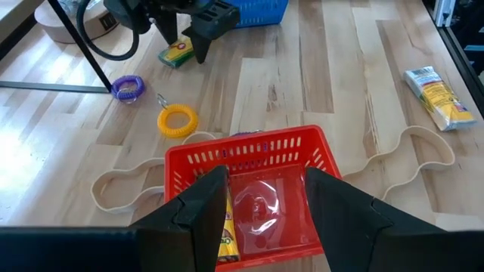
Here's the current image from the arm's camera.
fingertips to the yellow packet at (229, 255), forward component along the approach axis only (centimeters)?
5.4 centimeters.

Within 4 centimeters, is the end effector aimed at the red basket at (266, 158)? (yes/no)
No.

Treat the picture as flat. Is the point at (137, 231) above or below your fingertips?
Below.

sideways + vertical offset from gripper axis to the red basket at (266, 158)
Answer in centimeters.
Right by 1.4 centimeters, down by 5.5 centimeters.

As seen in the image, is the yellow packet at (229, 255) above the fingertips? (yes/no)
No.

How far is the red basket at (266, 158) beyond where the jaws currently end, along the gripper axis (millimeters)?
144 millimeters.

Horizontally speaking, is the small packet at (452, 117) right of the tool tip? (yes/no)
Yes.

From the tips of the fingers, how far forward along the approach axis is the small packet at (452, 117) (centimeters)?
17.8 centimeters.

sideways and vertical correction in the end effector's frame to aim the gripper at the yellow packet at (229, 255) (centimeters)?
Left by 2.2 centimeters, down by 10.0 centimeters.

